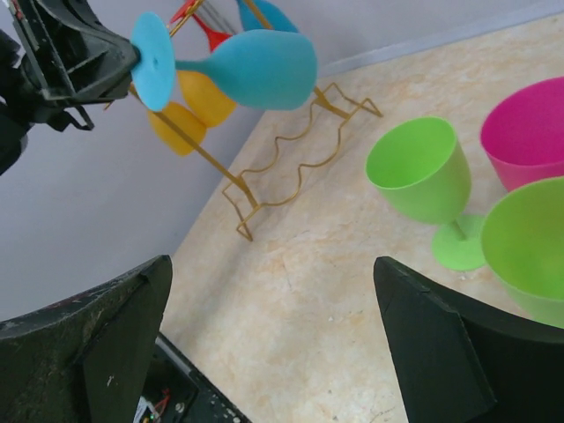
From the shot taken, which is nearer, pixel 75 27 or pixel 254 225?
pixel 75 27

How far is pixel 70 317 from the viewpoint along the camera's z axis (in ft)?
0.26

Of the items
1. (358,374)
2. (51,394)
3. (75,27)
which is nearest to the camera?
(51,394)

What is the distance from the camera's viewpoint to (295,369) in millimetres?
450

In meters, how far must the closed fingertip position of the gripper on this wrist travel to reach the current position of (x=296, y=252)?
0.43

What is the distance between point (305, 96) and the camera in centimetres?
36.4

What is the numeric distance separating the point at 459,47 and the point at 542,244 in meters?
0.49

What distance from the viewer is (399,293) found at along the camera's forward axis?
11.7 centimetres

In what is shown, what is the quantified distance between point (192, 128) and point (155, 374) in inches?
17.21

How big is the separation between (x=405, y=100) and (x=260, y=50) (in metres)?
0.38

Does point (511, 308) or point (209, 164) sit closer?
point (511, 308)

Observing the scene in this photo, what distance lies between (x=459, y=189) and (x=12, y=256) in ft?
2.67

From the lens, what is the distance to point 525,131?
278mm

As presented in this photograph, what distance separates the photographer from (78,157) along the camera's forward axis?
2.457ft

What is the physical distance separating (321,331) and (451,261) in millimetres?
187

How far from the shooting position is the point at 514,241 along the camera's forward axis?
24.0 cm

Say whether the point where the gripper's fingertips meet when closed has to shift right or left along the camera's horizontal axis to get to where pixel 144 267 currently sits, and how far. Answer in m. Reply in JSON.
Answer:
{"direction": "left", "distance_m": 0.045}

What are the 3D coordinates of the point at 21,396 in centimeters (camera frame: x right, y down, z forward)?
(-4.7, 3.3, 6.1)

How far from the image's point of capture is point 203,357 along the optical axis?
0.57 m

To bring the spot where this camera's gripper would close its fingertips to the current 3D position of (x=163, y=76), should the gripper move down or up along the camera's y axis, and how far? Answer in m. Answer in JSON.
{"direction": "up", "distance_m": 0.127}

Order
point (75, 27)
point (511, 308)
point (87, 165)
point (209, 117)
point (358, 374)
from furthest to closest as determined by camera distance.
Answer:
point (87, 165) > point (209, 117) > point (358, 374) > point (511, 308) > point (75, 27)

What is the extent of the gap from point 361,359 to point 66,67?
1.408 feet

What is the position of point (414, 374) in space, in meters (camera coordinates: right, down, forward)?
(0.041, 0.050, 0.106)

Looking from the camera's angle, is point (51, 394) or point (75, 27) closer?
point (51, 394)

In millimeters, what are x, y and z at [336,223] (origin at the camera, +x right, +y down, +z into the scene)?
(86, 14, 551)

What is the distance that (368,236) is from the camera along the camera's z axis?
495 mm

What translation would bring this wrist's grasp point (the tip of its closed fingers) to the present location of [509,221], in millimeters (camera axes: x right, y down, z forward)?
(159, -15, 83)
